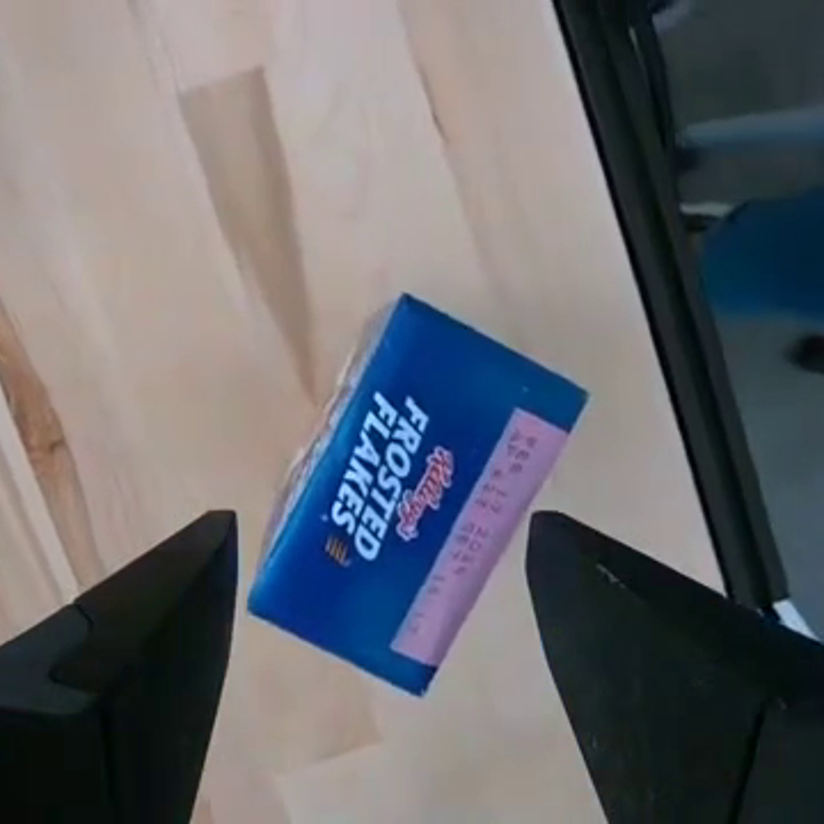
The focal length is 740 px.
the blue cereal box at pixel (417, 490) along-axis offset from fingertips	3.7 cm.
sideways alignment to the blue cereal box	Right: 0.8 cm.
